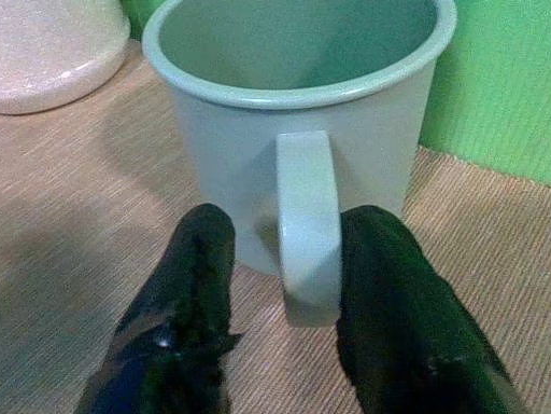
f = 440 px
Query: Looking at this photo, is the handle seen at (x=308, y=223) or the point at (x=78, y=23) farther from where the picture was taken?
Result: Out of the handle seen at (x=308, y=223) and the point at (x=78, y=23), the one further from the camera is the point at (x=78, y=23).
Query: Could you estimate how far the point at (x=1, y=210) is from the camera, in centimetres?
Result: The camera depth at the point at (x=1, y=210) is 19.8 centimeters.
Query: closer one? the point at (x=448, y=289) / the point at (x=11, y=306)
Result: Looking at the point at (x=448, y=289) and the point at (x=11, y=306), the camera sits closer to the point at (x=448, y=289).
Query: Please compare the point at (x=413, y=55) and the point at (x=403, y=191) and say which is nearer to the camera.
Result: Between the point at (x=413, y=55) and the point at (x=403, y=191), the one more in the foreground is the point at (x=413, y=55).
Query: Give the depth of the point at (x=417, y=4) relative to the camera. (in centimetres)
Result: The camera's distance to the point at (x=417, y=4) comes out to 13.1 centimeters.
